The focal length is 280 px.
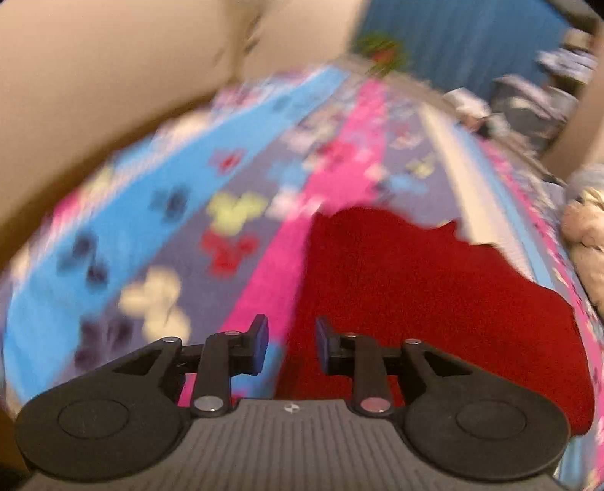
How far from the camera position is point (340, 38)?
1.615 meters

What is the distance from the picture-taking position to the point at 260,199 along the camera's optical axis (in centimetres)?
36.9

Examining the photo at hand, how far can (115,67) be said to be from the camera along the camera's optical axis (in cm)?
91.5

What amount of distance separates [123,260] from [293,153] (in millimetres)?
344

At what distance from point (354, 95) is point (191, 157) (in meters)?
0.869

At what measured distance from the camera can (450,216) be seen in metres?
0.516

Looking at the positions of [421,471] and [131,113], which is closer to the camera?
[421,471]

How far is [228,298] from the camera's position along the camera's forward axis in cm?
25.2

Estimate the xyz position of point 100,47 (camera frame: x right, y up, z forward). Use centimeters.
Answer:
(-85.7, 86.5, 76.1)

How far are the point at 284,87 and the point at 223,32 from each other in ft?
4.155

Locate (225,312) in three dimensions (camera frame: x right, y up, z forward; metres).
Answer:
(-0.068, -0.059, 0.242)

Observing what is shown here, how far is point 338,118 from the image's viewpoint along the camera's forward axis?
28.33 inches

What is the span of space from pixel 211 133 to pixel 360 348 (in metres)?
0.479

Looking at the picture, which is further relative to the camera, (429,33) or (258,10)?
(429,33)

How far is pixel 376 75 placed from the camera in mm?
1706

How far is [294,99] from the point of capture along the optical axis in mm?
737

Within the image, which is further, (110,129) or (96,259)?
(110,129)
